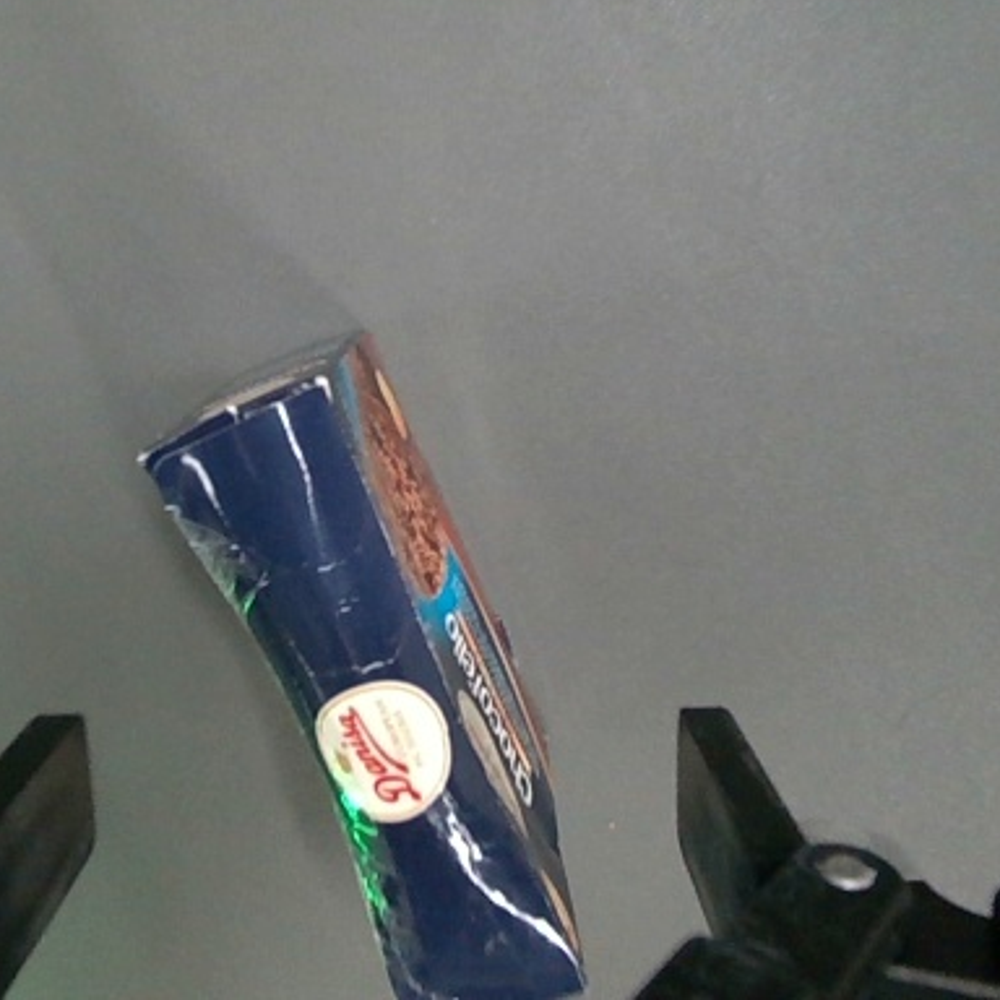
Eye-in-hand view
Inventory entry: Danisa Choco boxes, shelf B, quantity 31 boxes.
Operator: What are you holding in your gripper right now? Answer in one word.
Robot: Nothing
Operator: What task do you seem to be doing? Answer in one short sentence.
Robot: I seem to be getting ready to pick up a dark blue Danisa box.
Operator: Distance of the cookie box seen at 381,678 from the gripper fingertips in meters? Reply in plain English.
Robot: Looks like 0.040 m.
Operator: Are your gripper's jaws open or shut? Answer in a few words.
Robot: They are open
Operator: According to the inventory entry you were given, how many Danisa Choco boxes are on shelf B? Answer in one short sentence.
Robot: The entry lists 31 boxes on shelf B.
